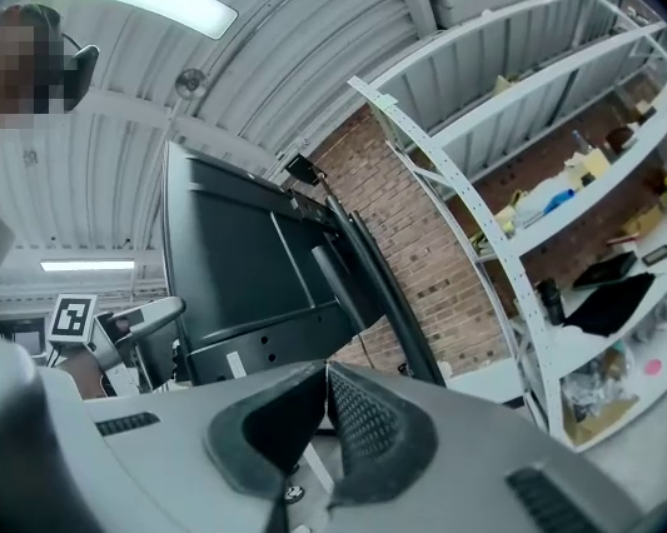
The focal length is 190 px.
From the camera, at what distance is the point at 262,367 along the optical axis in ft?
0.838

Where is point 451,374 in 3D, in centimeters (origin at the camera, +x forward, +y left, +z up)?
(102.4, -77.4, -70.1)

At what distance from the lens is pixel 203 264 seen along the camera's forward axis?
28.8cm

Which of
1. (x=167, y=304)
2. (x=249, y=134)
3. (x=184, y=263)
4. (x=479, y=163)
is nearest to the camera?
(x=167, y=304)

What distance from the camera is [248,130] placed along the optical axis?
146.4 centimetres

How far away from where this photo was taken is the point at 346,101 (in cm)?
129.6

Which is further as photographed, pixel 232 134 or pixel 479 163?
pixel 232 134

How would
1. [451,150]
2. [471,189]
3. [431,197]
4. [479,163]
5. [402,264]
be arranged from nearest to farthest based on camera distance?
[471,189]
[451,150]
[479,163]
[431,197]
[402,264]

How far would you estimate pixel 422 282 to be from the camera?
114.9 centimetres

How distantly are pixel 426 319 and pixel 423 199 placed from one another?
77.5 centimetres

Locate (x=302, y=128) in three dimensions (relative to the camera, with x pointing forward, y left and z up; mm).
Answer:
(1699, 313, 1437)

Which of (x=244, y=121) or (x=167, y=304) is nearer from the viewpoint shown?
(x=167, y=304)

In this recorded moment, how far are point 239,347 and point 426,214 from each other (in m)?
1.228

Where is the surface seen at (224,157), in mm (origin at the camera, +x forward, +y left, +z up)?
(1590, 1086, 1114)

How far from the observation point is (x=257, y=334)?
284 millimetres

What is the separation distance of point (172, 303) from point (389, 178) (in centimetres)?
139.4

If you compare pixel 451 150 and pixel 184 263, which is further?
pixel 451 150

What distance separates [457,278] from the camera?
1032mm

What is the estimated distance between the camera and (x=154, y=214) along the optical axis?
5.457 ft

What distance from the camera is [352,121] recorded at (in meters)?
1.405

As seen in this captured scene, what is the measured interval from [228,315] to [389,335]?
119.8 cm

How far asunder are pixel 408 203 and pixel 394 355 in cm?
105.1
